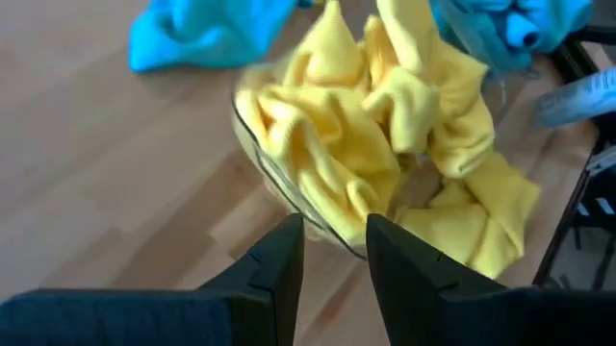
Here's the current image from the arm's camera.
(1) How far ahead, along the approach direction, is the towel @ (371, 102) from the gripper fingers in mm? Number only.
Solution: 135
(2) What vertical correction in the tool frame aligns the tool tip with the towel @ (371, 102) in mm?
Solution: up by 28
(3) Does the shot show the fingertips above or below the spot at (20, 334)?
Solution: above
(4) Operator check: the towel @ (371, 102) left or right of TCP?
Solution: right
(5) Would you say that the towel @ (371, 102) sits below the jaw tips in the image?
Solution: no
